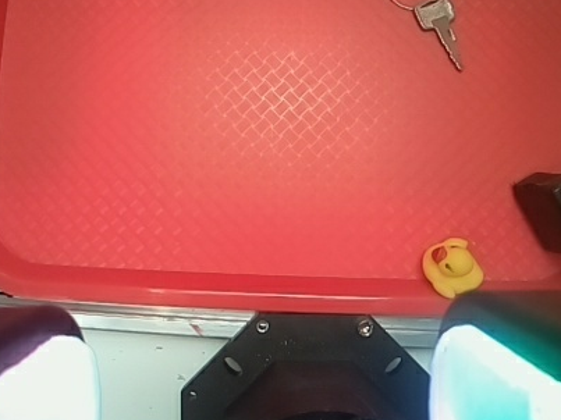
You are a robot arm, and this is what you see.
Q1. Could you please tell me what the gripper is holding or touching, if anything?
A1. Nothing that can be seen.

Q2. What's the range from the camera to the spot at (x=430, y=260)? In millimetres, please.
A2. ~284 millimeters.

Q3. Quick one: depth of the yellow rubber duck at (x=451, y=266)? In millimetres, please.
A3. ~279 millimeters.

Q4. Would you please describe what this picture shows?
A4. A camera on a gripper looks down at a red textured tray with a small yellow toy duck, a metal key and a dark object at the right edge, with parts of the gripper along the bottom.

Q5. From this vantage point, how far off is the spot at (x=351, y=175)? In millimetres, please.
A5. ~291 millimeters.

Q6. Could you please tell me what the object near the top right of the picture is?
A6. It is a metal key on a ring.

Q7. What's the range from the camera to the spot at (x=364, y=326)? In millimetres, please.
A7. ~273 millimeters.

